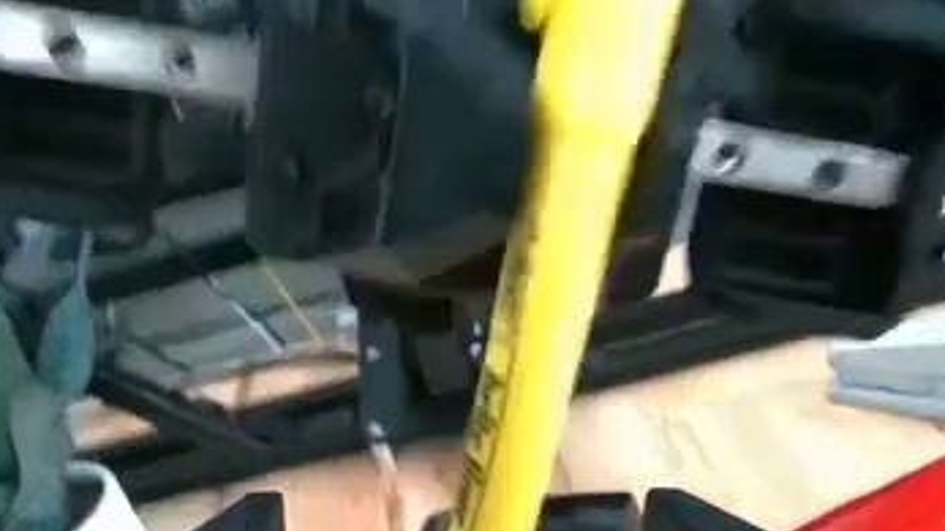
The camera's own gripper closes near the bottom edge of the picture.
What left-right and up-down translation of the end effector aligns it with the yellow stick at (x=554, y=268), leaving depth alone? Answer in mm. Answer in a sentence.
In its own frame, the gripper should go toward the yellow stick at (x=554, y=268) by 7 mm right and 33 mm up.

